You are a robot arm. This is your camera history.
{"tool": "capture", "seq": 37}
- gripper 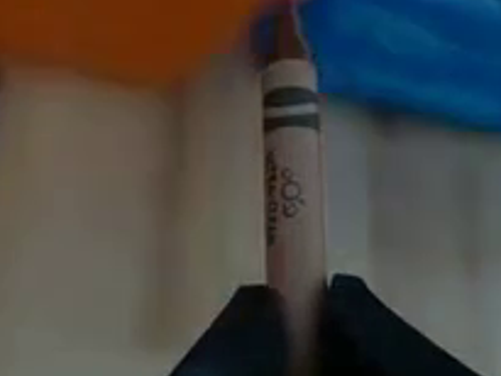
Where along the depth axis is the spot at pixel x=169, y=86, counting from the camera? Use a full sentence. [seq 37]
The spot at pixel x=169, y=86 sits 21.1 centimeters from the camera.
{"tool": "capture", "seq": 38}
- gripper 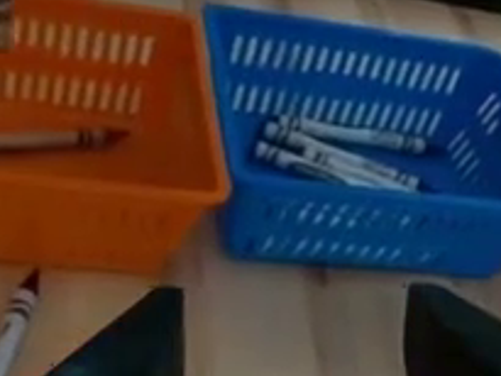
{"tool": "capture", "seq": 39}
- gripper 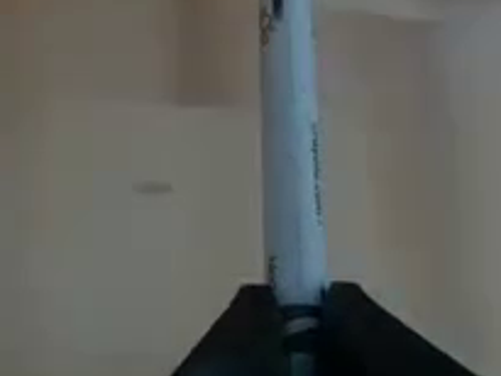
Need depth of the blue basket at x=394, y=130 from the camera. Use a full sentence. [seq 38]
The scene depth at the blue basket at x=394, y=130 is 40.8 centimeters.
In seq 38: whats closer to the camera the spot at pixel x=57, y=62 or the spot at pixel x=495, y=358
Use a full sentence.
Of the spot at pixel x=57, y=62 and the spot at pixel x=495, y=358, the lower depth value goes to the spot at pixel x=495, y=358.
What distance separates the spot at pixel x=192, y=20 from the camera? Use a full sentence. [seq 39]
From the look of it, the spot at pixel x=192, y=20 is 16.1 centimeters from the camera.
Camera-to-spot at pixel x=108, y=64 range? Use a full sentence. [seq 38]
The camera sees the spot at pixel x=108, y=64 at a depth of 34.5 centimeters.
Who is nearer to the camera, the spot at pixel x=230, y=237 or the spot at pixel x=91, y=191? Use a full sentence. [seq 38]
Depth-wise, of the spot at pixel x=230, y=237 and the spot at pixel x=91, y=191, the nearer is the spot at pixel x=91, y=191.
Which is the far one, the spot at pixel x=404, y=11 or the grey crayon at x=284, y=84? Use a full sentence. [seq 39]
Seen from the camera, of the spot at pixel x=404, y=11 and the grey crayon at x=284, y=84 the further one is the spot at pixel x=404, y=11.
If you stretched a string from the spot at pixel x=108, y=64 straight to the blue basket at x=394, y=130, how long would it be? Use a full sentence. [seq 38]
Taking depth into account, the spot at pixel x=108, y=64 and the blue basket at x=394, y=130 are 15.2 centimeters apart.
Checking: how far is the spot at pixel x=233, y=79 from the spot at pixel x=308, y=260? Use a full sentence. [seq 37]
The vector from the spot at pixel x=233, y=79 to the spot at pixel x=308, y=260 has a length of 13.1 centimeters.
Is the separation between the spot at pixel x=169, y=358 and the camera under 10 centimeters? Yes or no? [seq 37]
no
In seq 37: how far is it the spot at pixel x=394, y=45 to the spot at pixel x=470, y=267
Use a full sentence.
The actual distance between the spot at pixel x=394, y=45 and the spot at pixel x=470, y=267 is close to 6.9 centimeters.
